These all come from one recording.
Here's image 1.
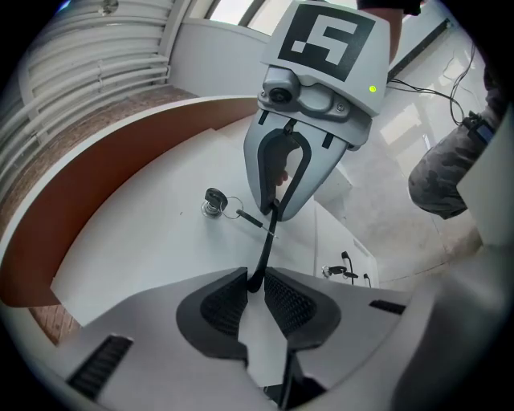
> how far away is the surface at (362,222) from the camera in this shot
It's about 0.537m away.
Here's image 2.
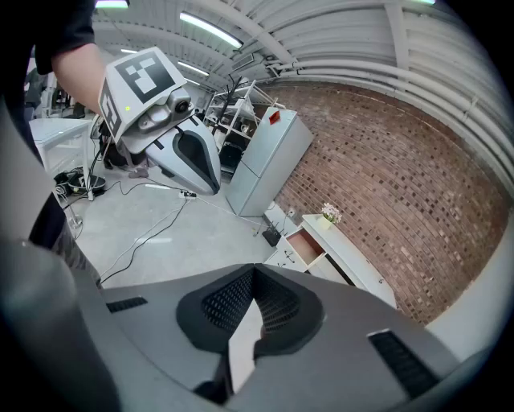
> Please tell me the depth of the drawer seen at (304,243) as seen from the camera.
Somewhere near 1.074m.
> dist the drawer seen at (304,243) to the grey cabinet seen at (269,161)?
About 0.974m apart.
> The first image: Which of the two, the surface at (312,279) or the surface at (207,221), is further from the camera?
The surface at (207,221) is further.
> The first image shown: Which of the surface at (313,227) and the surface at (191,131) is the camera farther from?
Probably the surface at (313,227).
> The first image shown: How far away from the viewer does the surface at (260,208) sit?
About 0.151m from the camera.
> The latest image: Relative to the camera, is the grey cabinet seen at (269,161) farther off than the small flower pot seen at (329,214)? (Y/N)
Y
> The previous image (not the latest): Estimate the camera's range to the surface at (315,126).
Roughly 0.091m from the viewpoint.
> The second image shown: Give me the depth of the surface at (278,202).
Approximately 1.960m.
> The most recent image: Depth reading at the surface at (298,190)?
Looks like 1.712m.
